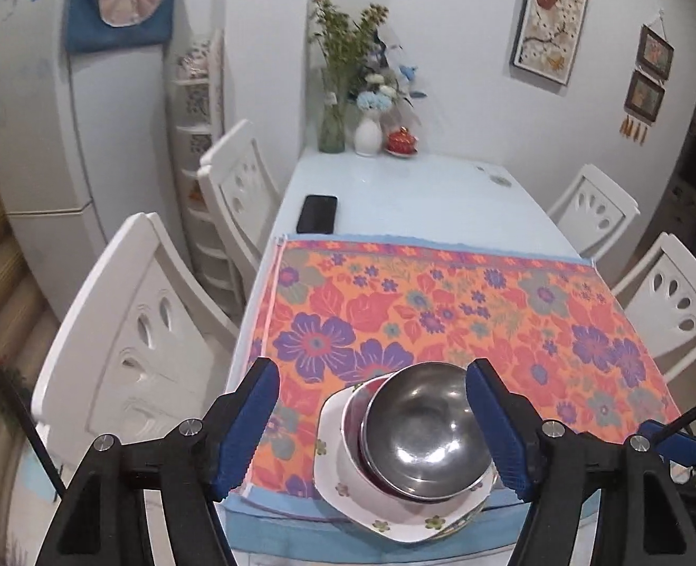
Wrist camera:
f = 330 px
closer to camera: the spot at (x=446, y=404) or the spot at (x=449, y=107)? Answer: The spot at (x=446, y=404)
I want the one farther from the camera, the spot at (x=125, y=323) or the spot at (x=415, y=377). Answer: The spot at (x=125, y=323)
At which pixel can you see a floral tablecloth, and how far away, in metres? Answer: (x=479, y=306), 0.526 meters
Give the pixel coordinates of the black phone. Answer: (x=318, y=214)
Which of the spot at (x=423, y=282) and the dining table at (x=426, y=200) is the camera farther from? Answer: The dining table at (x=426, y=200)
